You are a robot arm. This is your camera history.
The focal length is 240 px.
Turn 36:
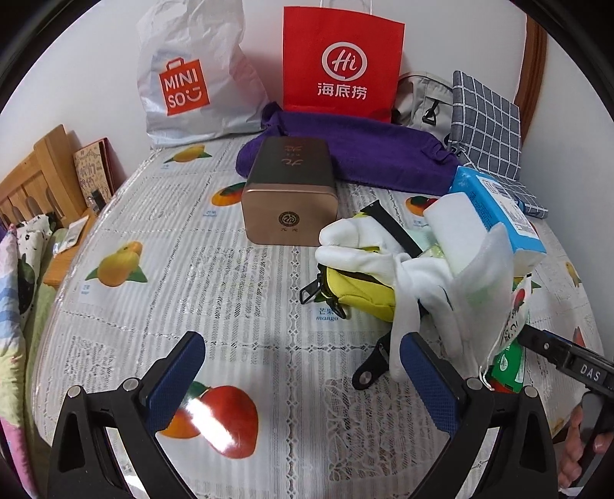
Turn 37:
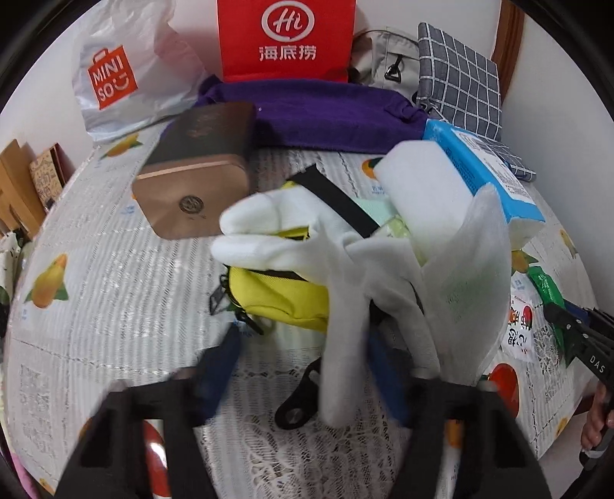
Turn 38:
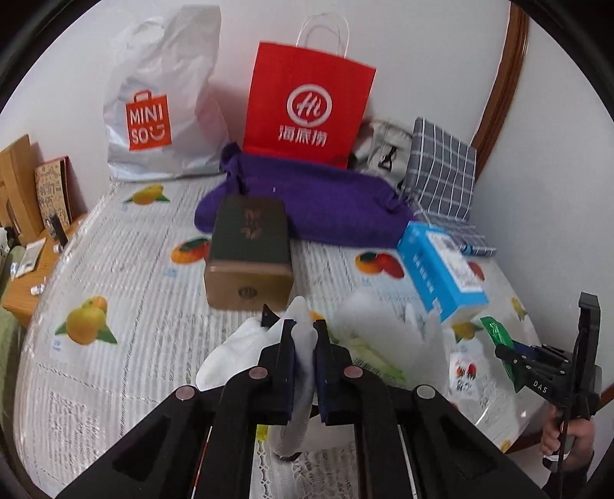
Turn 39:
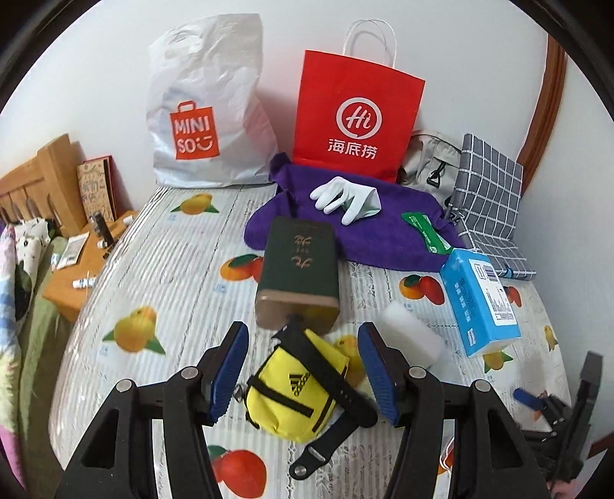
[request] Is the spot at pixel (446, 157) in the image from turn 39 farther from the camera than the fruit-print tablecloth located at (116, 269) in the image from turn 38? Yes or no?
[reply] Yes
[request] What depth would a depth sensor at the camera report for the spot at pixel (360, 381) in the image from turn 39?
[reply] 8.8in
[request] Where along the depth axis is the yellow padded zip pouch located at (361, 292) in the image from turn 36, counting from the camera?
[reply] 6.5in
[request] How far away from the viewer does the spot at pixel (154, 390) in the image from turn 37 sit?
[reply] 2.5in
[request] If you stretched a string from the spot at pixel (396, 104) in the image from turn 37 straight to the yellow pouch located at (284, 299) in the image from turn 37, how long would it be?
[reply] 15.1in
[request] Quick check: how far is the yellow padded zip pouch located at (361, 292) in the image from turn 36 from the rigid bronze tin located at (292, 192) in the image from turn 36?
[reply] 3.7in
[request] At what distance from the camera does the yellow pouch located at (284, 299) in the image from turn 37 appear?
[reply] 4.5in
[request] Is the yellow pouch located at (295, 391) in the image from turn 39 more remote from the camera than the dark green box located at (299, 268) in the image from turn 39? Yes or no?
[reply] No
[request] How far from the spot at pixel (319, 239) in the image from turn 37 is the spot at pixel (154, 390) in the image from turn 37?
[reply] 3.9in
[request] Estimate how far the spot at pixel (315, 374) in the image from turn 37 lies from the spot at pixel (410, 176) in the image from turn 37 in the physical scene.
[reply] 4.6in
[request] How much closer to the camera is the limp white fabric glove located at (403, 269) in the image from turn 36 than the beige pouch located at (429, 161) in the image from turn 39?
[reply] 9.8in
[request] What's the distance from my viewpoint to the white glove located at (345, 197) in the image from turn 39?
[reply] 14.7in
